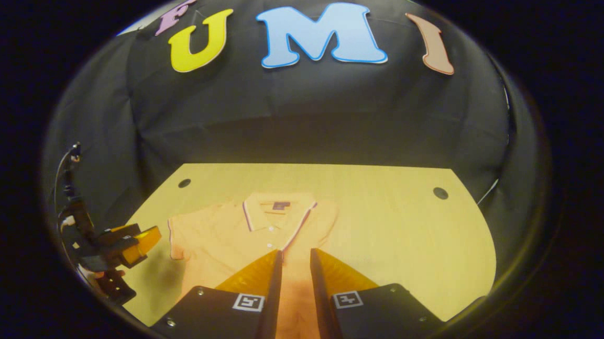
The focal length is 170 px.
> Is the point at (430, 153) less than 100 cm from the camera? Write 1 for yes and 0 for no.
1
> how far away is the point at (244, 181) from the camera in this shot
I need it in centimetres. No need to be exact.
roughly 51 cm
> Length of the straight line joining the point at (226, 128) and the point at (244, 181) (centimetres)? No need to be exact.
roughly 23 cm
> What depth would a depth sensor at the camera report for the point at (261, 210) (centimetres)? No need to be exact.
roughly 38 cm
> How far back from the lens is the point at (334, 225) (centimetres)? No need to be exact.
roughly 33 cm
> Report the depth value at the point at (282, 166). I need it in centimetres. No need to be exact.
roughly 57 cm
